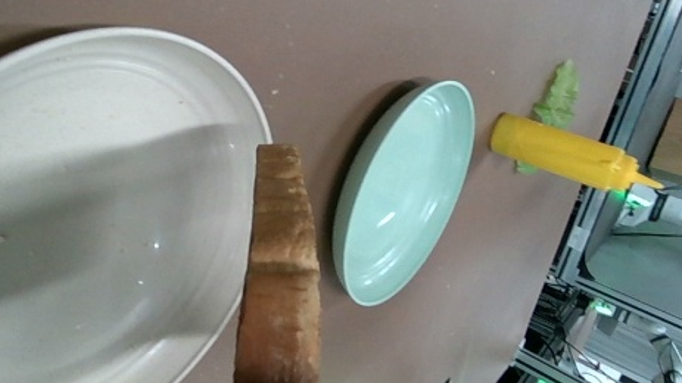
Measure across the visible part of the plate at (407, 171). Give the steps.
Real span: about 19.7 cm
Opposite edges: (349, 293), (455, 81)
Apparent span = sqrt((455 - 349)^2 + (293 - 81)^2) = 237 px
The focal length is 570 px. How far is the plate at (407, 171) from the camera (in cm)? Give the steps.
Distance = focal length * real span / apparent span = 570 * 19.7 / 237 = 47.4 cm
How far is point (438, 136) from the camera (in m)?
0.518
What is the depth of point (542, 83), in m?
0.767
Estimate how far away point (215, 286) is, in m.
0.330
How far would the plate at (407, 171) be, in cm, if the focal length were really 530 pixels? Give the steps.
Distance = focal length * real span / apparent span = 530 * 19.7 / 237 = 44.1 cm
